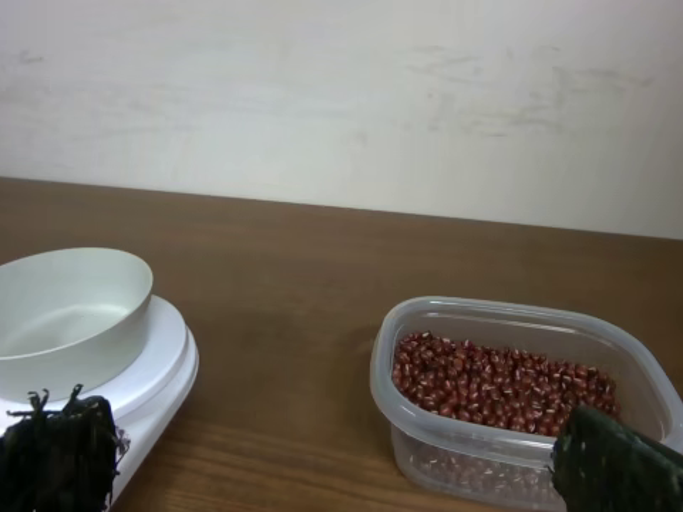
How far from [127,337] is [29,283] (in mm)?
103

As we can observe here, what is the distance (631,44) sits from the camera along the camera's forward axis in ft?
1.60

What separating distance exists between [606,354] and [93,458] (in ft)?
0.97

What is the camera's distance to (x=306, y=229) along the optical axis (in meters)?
0.57

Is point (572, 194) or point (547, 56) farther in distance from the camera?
point (572, 194)

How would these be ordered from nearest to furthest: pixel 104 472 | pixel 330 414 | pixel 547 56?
pixel 104 472, pixel 330 414, pixel 547 56

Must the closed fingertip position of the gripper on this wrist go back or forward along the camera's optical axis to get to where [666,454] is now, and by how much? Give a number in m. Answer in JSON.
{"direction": "back", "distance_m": 0.025}

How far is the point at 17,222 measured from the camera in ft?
1.87

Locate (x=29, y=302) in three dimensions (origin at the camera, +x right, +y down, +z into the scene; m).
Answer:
(-0.220, 0.033, 0.324)

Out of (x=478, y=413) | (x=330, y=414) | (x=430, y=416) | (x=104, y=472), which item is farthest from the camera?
(x=330, y=414)

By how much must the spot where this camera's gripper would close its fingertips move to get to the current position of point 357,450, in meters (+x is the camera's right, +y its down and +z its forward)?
(0.010, 0.089, 0.199)

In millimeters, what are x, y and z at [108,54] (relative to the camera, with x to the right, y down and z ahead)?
(-302, -262, 597)

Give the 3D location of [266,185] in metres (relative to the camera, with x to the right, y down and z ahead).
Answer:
(-0.104, -0.098, 0.645)

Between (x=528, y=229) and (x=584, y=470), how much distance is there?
54.9 centimetres

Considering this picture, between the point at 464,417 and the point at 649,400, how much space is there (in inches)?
3.98

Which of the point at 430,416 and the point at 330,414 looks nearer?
the point at 430,416

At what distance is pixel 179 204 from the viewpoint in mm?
637

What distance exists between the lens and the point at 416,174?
0.60m

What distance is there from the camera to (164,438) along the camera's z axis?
29.7 centimetres

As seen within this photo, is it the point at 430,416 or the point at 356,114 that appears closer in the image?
the point at 430,416

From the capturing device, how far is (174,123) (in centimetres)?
62.5

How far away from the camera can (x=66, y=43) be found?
0.60 metres

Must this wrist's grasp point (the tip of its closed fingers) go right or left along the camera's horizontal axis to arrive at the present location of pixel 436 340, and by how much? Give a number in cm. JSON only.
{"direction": "right", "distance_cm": 6.3}

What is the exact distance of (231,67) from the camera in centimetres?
57.7

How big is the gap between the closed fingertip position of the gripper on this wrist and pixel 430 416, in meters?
0.14

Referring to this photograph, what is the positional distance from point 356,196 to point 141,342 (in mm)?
386

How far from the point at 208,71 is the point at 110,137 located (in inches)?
7.27
